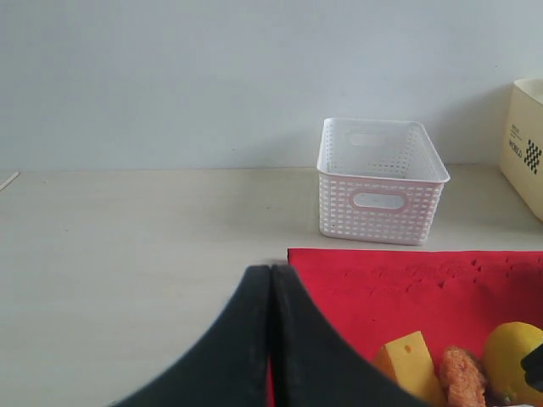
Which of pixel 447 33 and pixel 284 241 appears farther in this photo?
pixel 447 33

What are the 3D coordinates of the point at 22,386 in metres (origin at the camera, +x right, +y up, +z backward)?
(-0.200, -0.163, -0.341)

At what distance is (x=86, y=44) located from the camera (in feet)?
2.039

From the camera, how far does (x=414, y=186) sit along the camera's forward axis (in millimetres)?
467

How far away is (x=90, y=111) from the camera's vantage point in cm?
66.4

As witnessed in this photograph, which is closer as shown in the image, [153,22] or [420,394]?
[420,394]

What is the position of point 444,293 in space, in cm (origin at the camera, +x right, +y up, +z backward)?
(17.6, -11.0, -42.5)

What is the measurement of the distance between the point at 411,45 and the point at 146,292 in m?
0.504

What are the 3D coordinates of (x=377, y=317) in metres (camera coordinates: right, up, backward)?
(0.101, -0.125, -0.394)

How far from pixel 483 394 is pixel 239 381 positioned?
30.4 cm

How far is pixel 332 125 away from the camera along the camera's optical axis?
653 millimetres

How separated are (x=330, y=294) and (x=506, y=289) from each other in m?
0.180

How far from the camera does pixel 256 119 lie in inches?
26.48

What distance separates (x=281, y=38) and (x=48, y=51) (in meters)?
0.345

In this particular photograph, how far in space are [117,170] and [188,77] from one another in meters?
0.202

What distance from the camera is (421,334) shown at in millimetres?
337

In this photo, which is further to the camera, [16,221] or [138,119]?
[138,119]

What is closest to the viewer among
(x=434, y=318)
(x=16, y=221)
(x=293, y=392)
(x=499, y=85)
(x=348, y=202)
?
(x=293, y=392)

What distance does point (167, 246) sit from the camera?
0.510 metres

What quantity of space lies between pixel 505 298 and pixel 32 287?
1.589ft

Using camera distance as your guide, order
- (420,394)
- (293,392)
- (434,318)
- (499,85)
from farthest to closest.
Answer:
(499,85)
(434,318)
(420,394)
(293,392)

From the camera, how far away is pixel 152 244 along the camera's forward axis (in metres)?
0.512

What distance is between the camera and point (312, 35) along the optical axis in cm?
62.0
